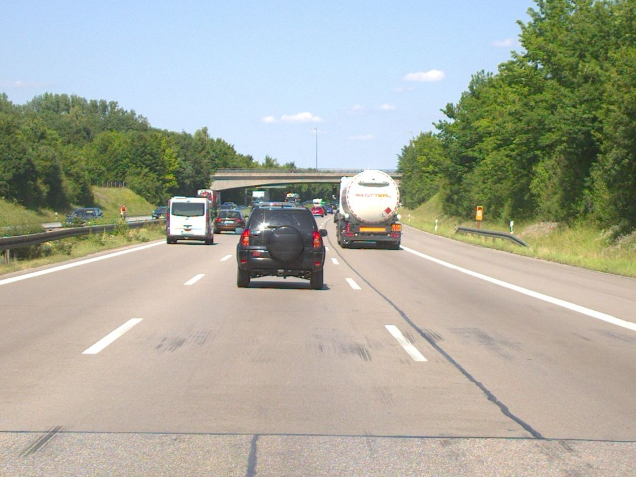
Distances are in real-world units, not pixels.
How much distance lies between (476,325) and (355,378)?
812 cm

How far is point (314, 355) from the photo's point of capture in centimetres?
1844

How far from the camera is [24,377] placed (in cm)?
1536

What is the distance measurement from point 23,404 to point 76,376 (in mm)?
2272

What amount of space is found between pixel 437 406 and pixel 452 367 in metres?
3.68

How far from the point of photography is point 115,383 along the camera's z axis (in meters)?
15.1

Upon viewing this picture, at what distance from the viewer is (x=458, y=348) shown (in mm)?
19811

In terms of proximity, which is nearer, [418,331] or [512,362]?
[512,362]

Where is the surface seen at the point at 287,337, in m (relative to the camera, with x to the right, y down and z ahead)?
(-0.35, 1.15, 20.70)

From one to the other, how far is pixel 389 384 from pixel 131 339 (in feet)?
17.2

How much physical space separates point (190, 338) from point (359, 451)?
9441mm

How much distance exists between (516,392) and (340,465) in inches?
199

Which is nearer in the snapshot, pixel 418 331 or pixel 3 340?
pixel 3 340

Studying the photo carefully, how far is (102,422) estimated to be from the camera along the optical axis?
12124mm

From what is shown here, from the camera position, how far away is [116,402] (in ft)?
44.2

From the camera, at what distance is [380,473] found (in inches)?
396

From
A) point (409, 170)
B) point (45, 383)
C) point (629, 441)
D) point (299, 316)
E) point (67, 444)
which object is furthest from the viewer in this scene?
point (409, 170)

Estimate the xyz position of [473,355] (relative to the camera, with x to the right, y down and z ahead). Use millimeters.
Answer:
(1661, 1237, 18956)

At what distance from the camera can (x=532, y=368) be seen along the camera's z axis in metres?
17.8

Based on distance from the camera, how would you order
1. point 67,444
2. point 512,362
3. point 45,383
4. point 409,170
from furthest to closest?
point 409,170
point 512,362
point 45,383
point 67,444

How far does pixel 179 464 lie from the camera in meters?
10.3

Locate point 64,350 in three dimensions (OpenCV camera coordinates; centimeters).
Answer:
(-259, 114, 1813)

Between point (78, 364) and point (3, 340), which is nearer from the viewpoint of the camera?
point (78, 364)
